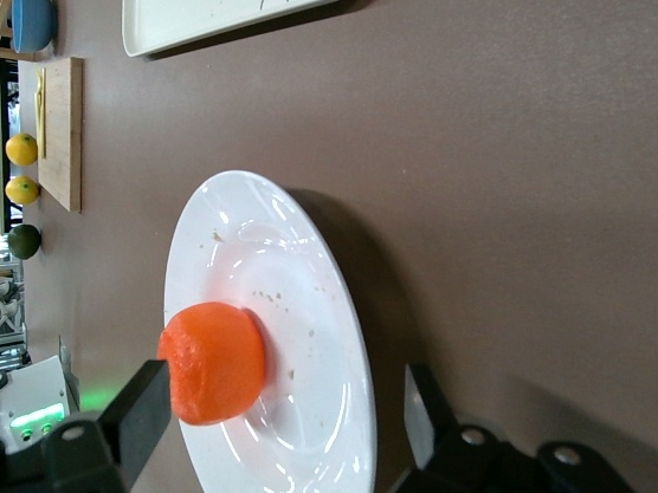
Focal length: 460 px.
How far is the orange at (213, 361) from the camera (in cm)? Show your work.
Actual size ≈ 7.1 cm
Edges: (199, 304), (228, 417)
Size in pixels = √((228 − 199)² + (417 − 304)²) = 117 px
Depth = focal length × actual size ÷ size in pixels = 460 × 7.1 ÷ 117 = 27.9 cm
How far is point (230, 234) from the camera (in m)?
0.30
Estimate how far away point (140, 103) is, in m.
0.48
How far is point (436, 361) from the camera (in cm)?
19.7
